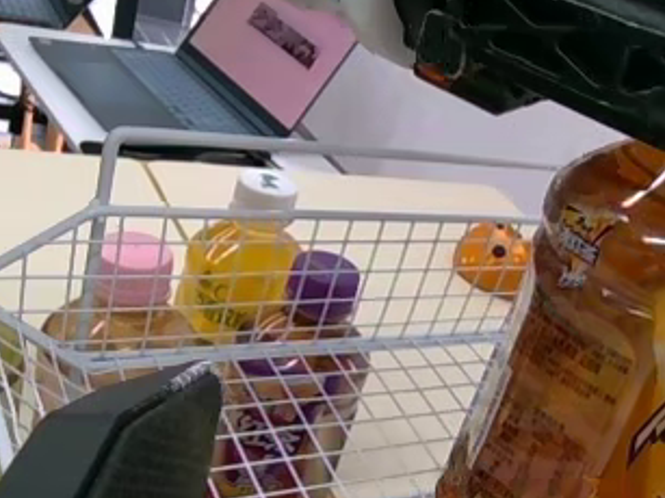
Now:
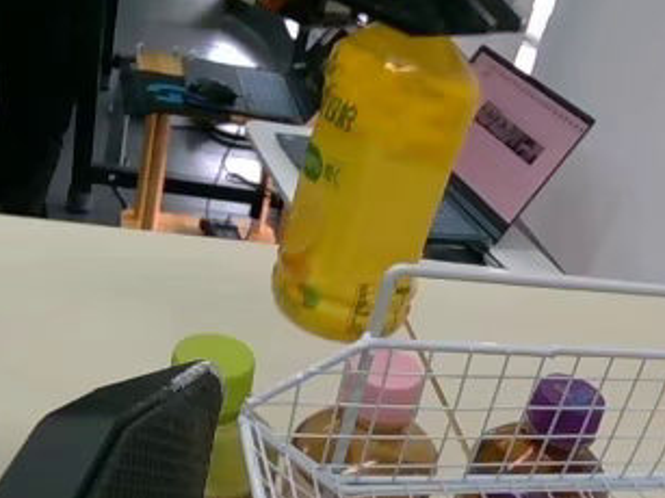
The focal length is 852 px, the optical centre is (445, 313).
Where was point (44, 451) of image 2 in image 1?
on the gripper
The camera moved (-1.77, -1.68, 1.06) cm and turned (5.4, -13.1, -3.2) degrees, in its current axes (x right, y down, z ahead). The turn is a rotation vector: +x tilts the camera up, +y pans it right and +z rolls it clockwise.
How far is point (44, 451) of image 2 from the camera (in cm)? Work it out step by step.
In image 1: it moves with the camera, so can't triangulate
Depth: about 7.0 cm
